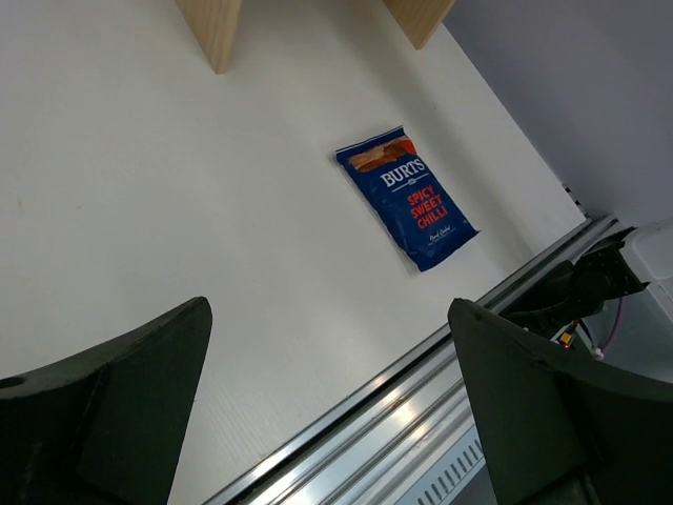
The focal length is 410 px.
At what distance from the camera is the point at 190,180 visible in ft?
1.491

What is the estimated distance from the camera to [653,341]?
2.237ft

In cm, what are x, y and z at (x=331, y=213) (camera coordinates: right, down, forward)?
(-0.8, -5.4, 51.4)

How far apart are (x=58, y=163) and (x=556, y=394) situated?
472 mm

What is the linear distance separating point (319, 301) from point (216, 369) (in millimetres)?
132

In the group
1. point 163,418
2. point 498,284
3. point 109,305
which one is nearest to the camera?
point 163,418

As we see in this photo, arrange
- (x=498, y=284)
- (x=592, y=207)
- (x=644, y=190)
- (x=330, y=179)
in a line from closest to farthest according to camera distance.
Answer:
(x=330, y=179), (x=498, y=284), (x=644, y=190), (x=592, y=207)

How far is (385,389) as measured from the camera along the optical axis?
1.491 feet

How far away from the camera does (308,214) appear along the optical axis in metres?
0.499

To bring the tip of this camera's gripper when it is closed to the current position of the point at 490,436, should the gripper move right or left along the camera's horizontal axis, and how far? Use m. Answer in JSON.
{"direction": "right", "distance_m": 0.044}

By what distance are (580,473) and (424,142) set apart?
61.2cm

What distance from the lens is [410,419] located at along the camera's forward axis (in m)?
0.449

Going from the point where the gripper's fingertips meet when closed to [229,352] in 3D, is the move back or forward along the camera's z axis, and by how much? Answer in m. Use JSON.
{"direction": "forward", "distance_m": 0.251}

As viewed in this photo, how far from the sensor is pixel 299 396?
411mm

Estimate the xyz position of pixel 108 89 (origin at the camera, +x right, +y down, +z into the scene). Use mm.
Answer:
(-258, -187, 457)

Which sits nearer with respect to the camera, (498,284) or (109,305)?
(109,305)

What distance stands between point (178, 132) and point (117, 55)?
12.1 centimetres

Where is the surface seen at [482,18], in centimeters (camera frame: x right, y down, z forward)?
(28.7, -47.4, 80.9)

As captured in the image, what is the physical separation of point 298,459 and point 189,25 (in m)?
0.545

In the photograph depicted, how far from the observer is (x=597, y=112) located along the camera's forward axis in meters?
0.729

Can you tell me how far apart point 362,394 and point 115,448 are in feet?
1.239

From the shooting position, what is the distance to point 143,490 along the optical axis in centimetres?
9.7

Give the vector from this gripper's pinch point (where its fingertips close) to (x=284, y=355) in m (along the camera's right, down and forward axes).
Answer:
(-0.053, 0.082, 0.272)

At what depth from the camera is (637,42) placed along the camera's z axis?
649 mm

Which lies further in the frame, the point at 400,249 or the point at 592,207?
the point at 592,207

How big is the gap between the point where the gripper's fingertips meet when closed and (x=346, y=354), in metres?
0.312

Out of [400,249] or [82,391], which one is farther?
[400,249]
